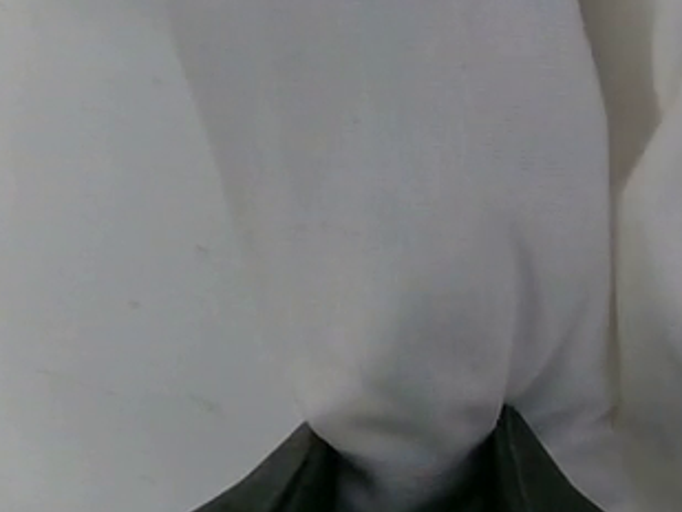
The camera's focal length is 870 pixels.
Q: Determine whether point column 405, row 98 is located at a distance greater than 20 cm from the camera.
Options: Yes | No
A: No
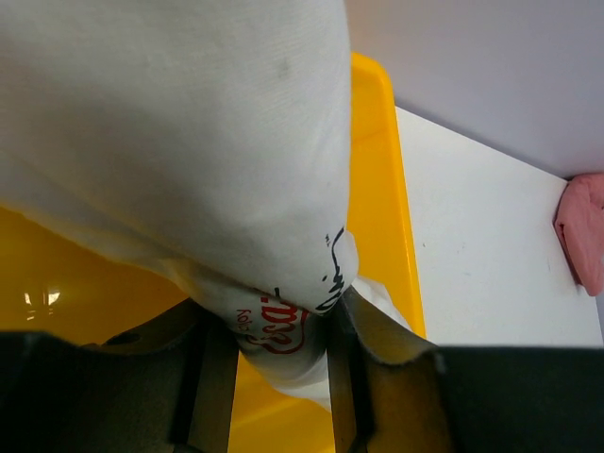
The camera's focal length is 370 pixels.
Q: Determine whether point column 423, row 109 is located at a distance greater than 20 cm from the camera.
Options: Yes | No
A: Yes
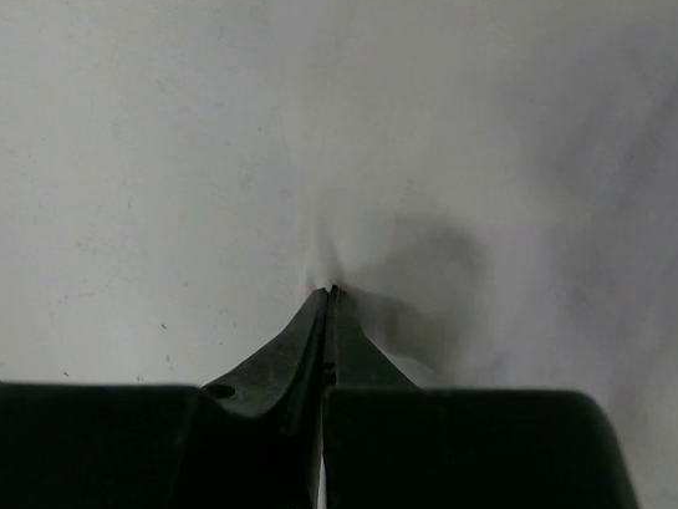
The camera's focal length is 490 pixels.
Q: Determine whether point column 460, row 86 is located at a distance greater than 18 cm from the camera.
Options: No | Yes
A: No
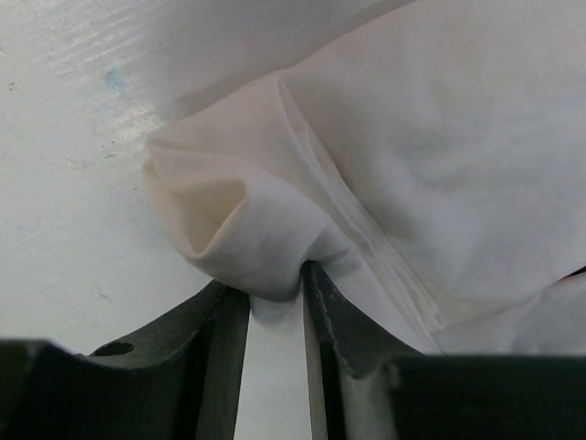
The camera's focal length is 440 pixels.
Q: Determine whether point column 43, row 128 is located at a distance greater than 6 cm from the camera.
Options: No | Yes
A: Yes
